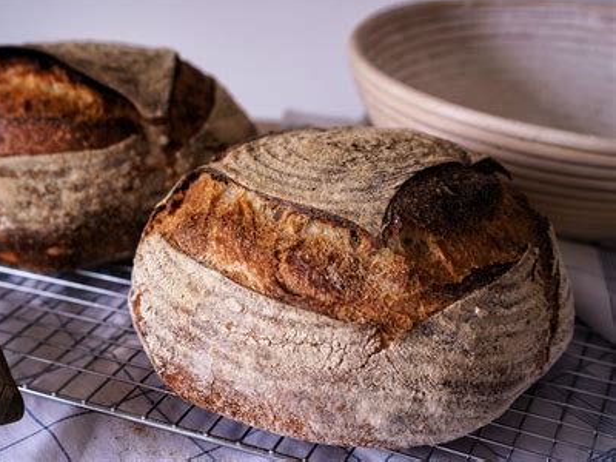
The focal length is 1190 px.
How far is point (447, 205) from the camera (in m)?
0.581
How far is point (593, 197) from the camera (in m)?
0.675
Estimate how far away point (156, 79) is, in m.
0.735
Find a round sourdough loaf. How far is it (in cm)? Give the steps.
Location: (351, 288)
Endpoints: (133, 276), (570, 301)
Size in the image = √((570 − 133)² + (301 − 276)²) = 438 px
Real size ≈ 20.8 cm
Distance = focal length × real size ÷ size in the image = 1190 × 20.8 ÷ 438 = 56.5 cm
